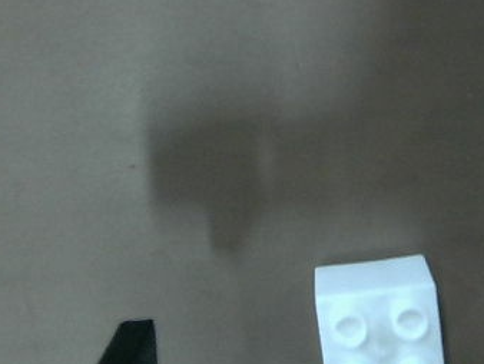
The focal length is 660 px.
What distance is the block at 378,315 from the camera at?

About 17.2 centimetres

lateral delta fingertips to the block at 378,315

0.5 centimetres right

